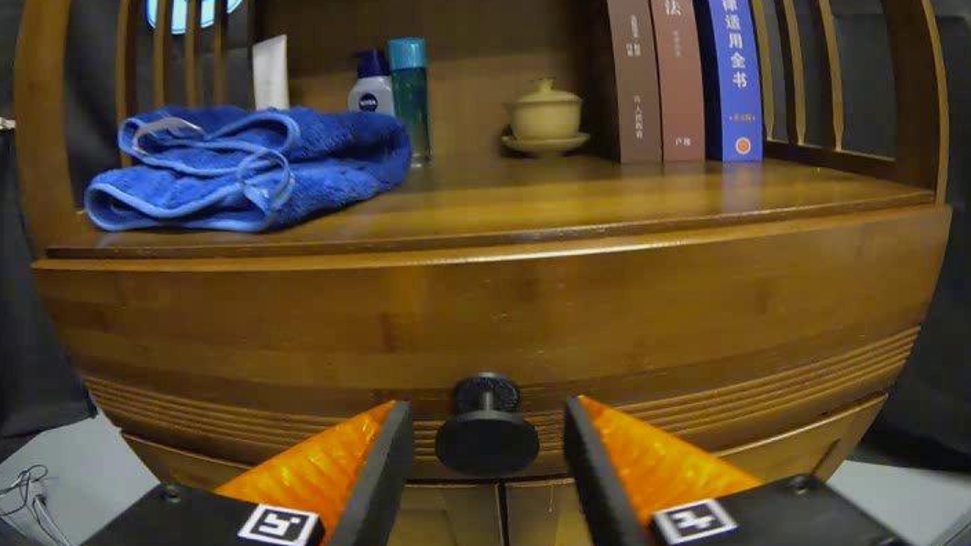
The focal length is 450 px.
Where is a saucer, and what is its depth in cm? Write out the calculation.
Position in the image: (545, 149)
Opposite edges: (508, 146), (582, 144)
Apparent size = sqrt((582 - 508)^2 + (146 - 144)^2) = 74 px
Real size ≈ 7.0 cm
Depth = focal length * real size / apparent size = 450 * 7.0 / 74 = 42.6 cm
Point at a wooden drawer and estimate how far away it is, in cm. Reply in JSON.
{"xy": [493, 326], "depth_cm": 16.8}
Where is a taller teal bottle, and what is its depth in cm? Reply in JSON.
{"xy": [410, 94], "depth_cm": 41.6}
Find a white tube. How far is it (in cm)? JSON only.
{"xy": [271, 72], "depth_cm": 40.7}
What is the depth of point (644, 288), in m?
0.17
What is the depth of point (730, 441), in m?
0.17
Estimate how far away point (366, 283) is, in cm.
16.3
